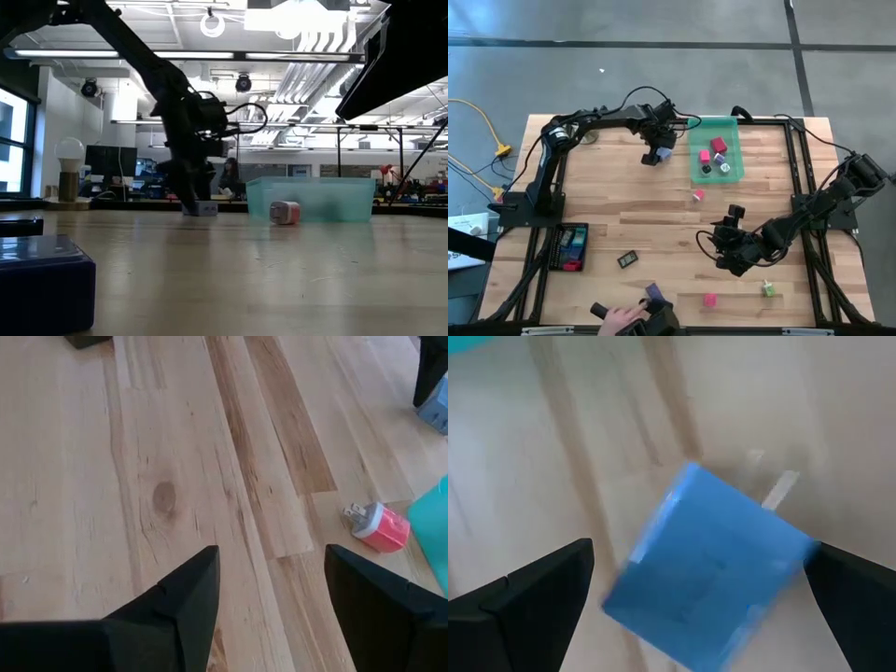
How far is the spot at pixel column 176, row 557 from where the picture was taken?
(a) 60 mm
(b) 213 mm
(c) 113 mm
b
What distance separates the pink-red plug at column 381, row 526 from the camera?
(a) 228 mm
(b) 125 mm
a
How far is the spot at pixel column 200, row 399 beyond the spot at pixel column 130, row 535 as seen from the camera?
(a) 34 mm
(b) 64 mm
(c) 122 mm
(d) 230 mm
b
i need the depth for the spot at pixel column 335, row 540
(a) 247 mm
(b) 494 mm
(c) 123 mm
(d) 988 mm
a
